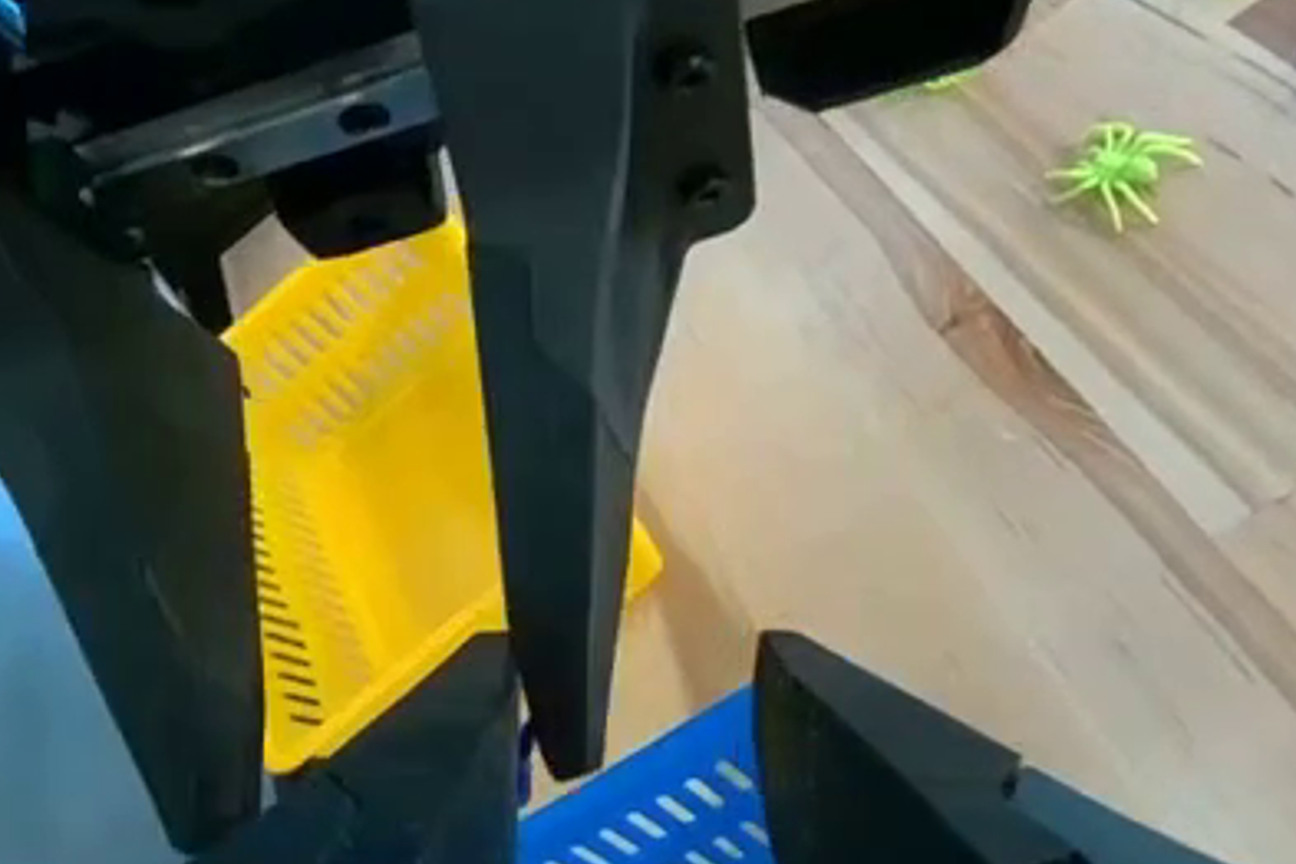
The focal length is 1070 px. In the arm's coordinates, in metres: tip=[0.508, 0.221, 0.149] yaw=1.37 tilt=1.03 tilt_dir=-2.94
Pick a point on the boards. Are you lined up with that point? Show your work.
Boards: at (1122, 427)
Going straight down, the gripper lands at: (649, 672)
Error right in the image ≈ 0.047 m
Error up in the image ≈ 0.099 m
Image right, in the arm's axes = (cos(yaw), sin(yaw)) = (cos(1.37), sin(1.37)) = (0.199, 0.980)
Image up, in the arm's axes = (-sin(yaw), cos(yaw)) = (-0.980, 0.199)
Move = error right × image right + error up × image up = 0.047 × (0.199, 0.980) + 0.099 × (-0.980, 0.199) = (-0.088, 0.066) m
Goal = tip + move = (0.508, 0.221) + (-0.088, 0.066) = (0.420, 0.287) m
Length of the move = √((-0.088)² + 0.066²) = 0.110 m
Lined up (within 0.02 m)? 0.110 ≥ 0.02, so no
